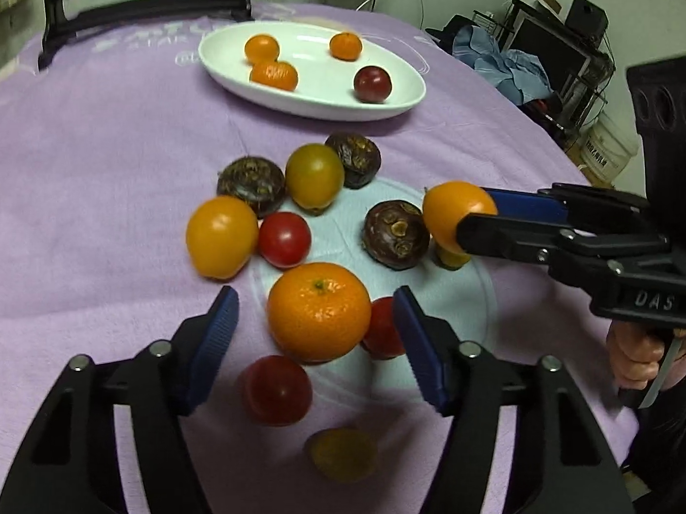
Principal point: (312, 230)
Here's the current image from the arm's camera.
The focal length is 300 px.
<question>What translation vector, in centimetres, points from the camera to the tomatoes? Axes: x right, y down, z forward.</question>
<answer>(-1.4, 1.3, 14.3)</answer>
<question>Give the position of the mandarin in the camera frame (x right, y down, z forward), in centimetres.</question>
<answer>(0.2, 3.7, 10.8)</answer>
